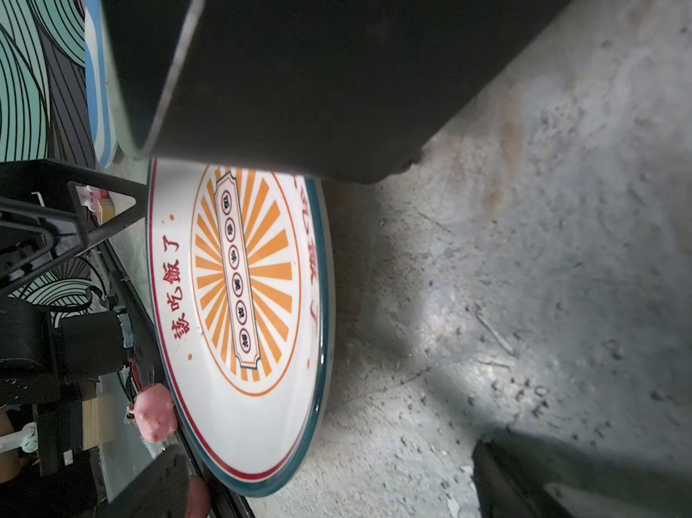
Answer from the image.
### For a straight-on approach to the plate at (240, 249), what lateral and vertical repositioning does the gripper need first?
Translate 4.5 centimetres left and 1.0 centimetres up.

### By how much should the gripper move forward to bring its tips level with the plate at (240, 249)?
About 10.8 centimetres.

